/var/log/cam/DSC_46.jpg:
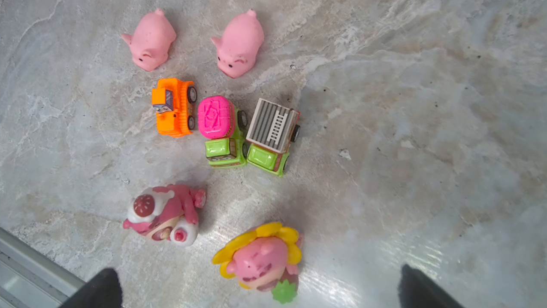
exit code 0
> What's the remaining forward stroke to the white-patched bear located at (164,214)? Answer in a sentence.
The axial distance from the jaws to the white-patched bear located at (164,214) is 8.8 cm.
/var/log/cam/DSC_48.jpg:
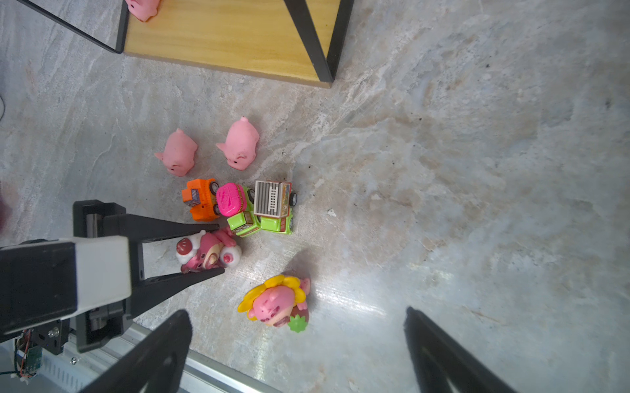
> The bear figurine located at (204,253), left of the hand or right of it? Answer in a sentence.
The lateral correction needed for the bear figurine located at (204,253) is to the left.
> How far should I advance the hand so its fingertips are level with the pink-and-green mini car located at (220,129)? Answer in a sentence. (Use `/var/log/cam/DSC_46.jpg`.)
Along where the gripper points, the separation between its tips and the pink-and-green mini car located at (220,129) is 12.1 cm.
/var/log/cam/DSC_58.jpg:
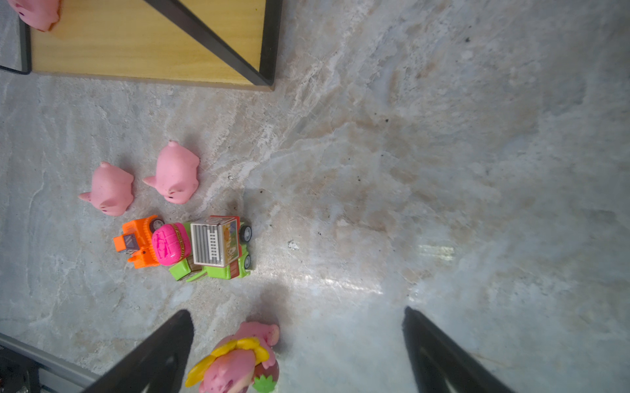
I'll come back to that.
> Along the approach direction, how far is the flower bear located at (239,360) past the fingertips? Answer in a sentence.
Looking down the gripper's axis, the fingertips are behind the flower bear located at (239,360) by 2.4 cm.
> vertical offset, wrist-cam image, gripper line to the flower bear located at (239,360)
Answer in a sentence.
The up/down offset of the flower bear located at (239,360) from the tool axis, in the gripper's own frame, is 7.0 cm down.
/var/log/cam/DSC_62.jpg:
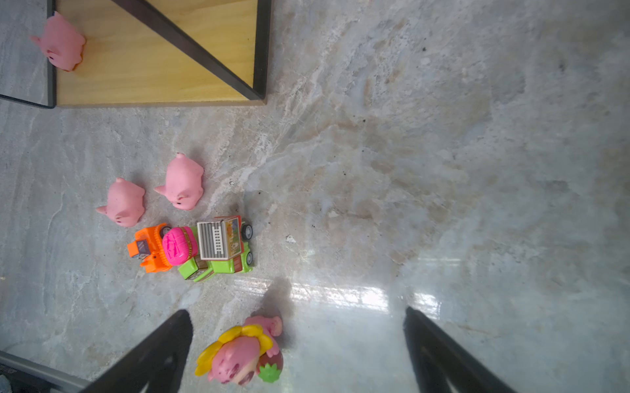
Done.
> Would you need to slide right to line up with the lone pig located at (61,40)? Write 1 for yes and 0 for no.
0
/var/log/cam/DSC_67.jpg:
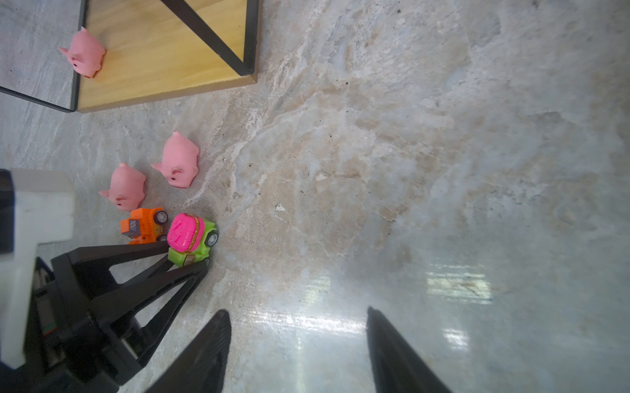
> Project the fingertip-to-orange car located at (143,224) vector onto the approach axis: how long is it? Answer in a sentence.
The approach-axis offset between the TCP and the orange car located at (143,224) is 12.3 cm.
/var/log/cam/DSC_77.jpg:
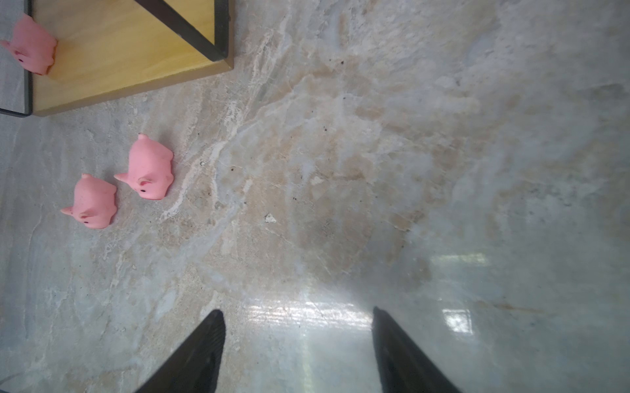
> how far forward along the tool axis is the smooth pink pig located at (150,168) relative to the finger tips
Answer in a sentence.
Moving straight along its axis, the tool tip reaches the level of the smooth pink pig located at (150,168) after 10.4 cm.
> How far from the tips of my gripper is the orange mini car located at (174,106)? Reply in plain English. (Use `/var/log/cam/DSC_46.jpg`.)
Straight-line range from the fingertips to the orange mini car located at (174,106): 16.3 cm.
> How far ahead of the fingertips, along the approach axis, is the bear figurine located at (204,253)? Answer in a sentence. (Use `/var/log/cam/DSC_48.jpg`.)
The approach-axis offset between the TCP and the bear figurine located at (204,253) is 9.8 cm.
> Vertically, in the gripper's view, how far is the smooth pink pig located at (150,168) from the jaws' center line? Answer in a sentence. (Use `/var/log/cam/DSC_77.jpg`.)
To bring the jaws onto the smooth pink pig located at (150,168) vertically in the wrist view, the gripper should travel 2.8 cm up.
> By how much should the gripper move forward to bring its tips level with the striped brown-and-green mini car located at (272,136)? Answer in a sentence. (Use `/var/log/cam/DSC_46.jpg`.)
Looking down the gripper's axis, the fingertips are behind the striped brown-and-green mini car located at (272,136) by 10.6 cm.
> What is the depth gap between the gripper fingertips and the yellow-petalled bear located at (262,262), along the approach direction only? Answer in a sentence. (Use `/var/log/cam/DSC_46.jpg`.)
Projected onto the approach axis, the distance from the fingertips to the yellow-petalled bear located at (262,262) comes to 5.6 cm.
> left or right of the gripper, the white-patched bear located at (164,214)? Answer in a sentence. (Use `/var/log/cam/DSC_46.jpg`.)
The white-patched bear located at (164,214) lies to the gripper's left.
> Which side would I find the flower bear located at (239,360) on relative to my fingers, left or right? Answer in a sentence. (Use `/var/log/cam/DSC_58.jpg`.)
To bring the tool in line with the flower bear located at (239,360), nudge it left.
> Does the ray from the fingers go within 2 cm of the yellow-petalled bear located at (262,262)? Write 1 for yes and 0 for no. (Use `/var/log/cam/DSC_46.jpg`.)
0
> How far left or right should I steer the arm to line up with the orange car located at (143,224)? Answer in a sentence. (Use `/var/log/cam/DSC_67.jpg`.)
The lateral move that lines the hand up with the orange car located at (143,224) is 15.1 cm to the left.
